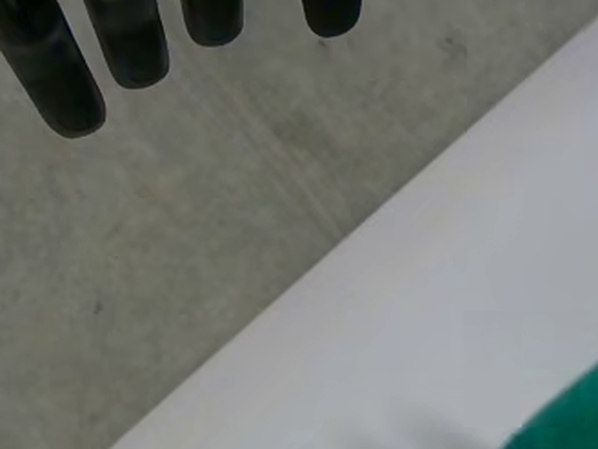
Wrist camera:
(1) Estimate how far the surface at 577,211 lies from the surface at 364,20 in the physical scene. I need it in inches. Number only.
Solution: 13.1
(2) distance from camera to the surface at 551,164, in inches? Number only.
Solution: 20.4
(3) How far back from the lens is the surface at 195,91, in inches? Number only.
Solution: 25.2
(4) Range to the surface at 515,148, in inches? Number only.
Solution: 23.4
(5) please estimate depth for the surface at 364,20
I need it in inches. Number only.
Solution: 27.1
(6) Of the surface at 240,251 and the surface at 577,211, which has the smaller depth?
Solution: surface at 577,211
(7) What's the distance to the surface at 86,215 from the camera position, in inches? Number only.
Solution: 24.3
